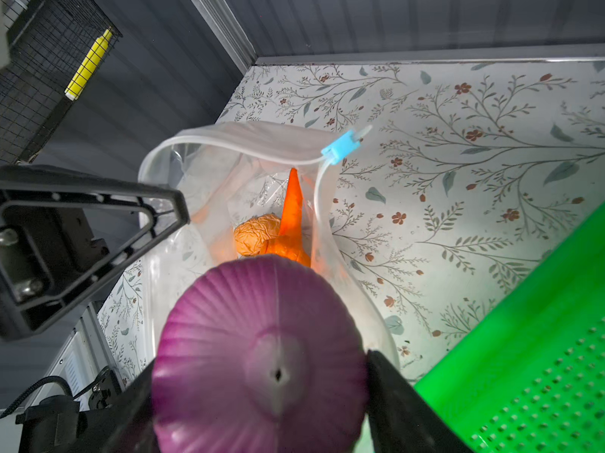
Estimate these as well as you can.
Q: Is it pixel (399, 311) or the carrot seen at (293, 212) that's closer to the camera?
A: I'd say pixel (399, 311).
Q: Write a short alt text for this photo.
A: A gripper holds a round purple vegetable above an open clear bag on a floral-patterned surface.
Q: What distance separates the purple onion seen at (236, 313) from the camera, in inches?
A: The camera is 2.9 inches from the purple onion seen at (236, 313).
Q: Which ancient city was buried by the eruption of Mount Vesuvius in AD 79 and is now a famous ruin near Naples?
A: Pompeii
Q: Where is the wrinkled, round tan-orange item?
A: inside the clear bag, next to the carrot
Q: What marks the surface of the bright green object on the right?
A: It has rows of small holes or dots across its lower part.
